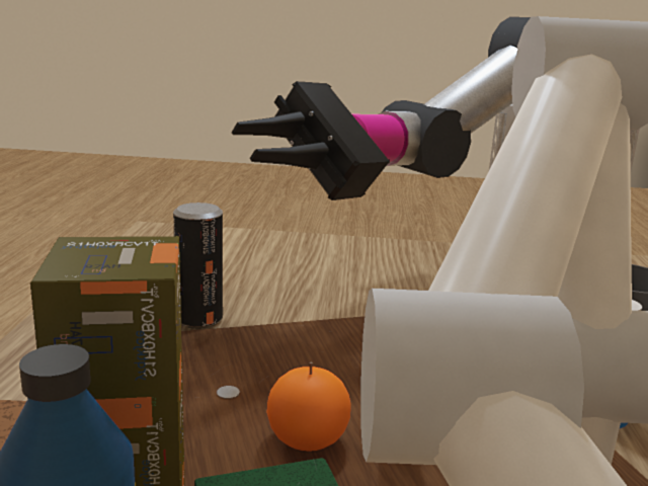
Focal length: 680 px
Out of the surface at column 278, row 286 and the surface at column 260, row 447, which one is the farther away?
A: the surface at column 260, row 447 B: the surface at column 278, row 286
B
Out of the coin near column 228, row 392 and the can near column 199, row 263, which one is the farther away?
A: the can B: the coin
A
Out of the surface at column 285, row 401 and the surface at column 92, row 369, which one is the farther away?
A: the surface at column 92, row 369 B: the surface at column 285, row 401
B
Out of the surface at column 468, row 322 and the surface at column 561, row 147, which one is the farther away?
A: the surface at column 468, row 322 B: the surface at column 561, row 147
B
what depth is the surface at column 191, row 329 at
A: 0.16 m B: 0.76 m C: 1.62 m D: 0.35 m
B
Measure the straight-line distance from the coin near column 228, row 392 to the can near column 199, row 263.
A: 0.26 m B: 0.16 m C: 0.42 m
B
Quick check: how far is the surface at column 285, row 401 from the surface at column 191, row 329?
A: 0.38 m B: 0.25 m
B
